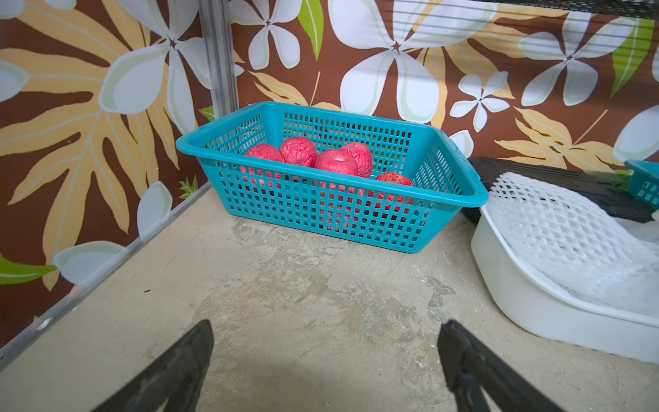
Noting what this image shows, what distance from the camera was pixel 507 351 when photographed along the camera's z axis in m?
0.215

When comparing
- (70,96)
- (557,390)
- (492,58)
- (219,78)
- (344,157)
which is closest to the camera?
(557,390)

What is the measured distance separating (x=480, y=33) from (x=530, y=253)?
0.333 meters

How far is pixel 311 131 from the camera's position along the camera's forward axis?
0.462m

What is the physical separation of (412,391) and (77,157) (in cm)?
39.1

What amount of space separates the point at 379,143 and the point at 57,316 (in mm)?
486

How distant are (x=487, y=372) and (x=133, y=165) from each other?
16.05 inches

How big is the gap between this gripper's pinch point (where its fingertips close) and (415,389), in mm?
145

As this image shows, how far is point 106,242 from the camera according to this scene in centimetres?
29.5

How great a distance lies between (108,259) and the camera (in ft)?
0.985

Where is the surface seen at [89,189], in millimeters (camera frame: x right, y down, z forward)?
(-274, -15, 265)

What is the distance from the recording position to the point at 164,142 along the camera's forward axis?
1.176 ft

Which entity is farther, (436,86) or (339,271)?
(436,86)

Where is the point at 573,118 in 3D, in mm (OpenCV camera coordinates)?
(434, -141, 408)

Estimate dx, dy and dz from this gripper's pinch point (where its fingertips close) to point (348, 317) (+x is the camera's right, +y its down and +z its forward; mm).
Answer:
(20, 55, 133)

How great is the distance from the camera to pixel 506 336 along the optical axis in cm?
22.6

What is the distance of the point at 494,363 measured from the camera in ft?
0.230

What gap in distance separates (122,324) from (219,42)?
426mm

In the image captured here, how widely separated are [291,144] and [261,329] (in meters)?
0.272

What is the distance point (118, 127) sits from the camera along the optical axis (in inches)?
11.25

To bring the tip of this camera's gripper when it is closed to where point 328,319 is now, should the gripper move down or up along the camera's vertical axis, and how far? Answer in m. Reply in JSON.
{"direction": "down", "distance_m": 0.055}

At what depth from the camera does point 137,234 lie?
337mm

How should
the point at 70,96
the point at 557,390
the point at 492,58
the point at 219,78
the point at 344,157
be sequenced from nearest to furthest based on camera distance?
the point at 557,390 → the point at 70,96 → the point at 344,157 → the point at 492,58 → the point at 219,78

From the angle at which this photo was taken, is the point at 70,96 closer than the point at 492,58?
Yes

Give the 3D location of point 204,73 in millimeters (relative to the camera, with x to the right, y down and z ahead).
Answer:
(-226, -224, 424)

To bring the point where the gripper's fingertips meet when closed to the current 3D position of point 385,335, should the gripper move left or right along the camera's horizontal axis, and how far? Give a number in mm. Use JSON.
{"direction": "right", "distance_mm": 54}

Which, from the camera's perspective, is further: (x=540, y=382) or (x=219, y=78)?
(x=219, y=78)
